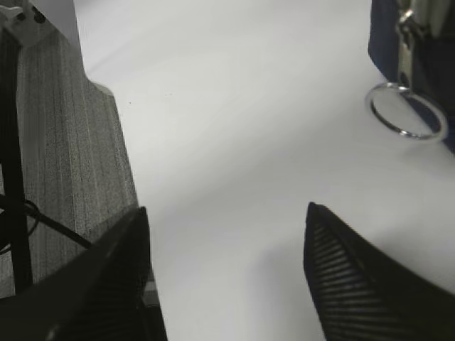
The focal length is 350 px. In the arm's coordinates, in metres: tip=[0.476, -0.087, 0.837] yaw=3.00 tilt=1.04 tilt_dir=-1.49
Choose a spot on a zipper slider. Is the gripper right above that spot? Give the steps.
Zipper slider: at (406, 32)
Going straight down, the gripper lands at: (274, 277)
Gap right in the picture ≈ 0.070 m
Gap up in the picture ≈ 0.051 m
Picture right, in the arm's axes = (cos(yaw), sin(yaw)) = (cos(3.00), sin(3.00)) = (-0.990, 0.141)
Picture up, in the arm's axes = (-sin(yaw), cos(yaw)) = (-0.141, -0.990)
Move = gap right × picture right + gap up × picture up = 0.070 × (-0.990, 0.141) + 0.051 × (-0.141, -0.990) = (-0.076, -0.041) m
Goal = tip + move = (0.476, -0.087) + (-0.076, -0.041) = (0.400, -0.128) m
Distance to move = √((-0.076)² + (-0.041)²) = 0.086 m
Lined up (within 0.02 m)? 0.086 ≥ 0.02, so no
